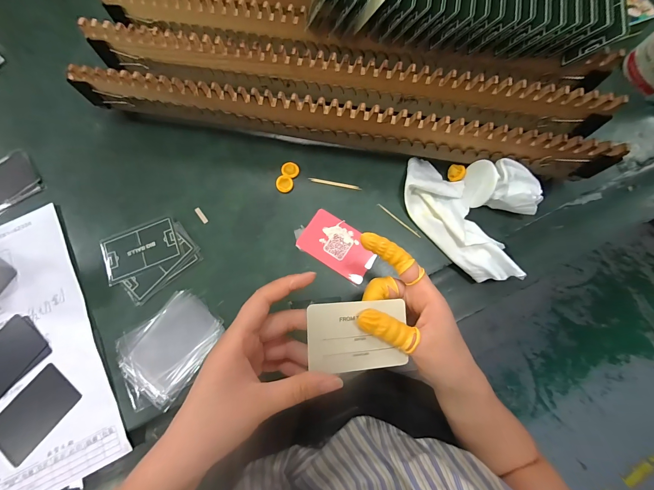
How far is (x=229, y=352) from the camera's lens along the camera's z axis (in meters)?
0.204

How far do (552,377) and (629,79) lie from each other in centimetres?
97.4

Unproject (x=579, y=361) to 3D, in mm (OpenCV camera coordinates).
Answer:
(858, 396, 1010)

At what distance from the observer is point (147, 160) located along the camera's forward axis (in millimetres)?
370

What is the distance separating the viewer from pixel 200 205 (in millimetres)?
358

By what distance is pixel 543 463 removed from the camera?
33.4cm

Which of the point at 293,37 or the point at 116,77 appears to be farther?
the point at 293,37

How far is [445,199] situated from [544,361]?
1.004 meters

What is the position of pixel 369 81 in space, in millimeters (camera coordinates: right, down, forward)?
(46, -179, 326)

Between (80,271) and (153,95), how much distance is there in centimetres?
21.6

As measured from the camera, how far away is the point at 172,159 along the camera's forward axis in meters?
0.370

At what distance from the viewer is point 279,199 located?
35.8cm

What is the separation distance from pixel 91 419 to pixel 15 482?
84 millimetres

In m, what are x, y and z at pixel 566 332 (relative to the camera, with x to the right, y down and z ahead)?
(0.828, 0.303, 1.030)

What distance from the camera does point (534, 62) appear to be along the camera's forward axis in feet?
1.082

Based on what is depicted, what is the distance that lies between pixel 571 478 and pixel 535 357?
38.6cm

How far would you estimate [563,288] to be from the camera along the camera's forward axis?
1071 millimetres

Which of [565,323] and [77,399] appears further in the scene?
[565,323]

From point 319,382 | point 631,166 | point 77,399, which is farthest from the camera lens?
point 631,166

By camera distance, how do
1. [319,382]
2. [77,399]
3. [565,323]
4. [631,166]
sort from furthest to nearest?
[565,323] → [631,166] → [77,399] → [319,382]

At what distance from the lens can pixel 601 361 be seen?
3.324 feet

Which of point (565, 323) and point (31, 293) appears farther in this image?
point (565, 323)

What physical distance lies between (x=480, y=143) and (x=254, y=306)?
27.8cm
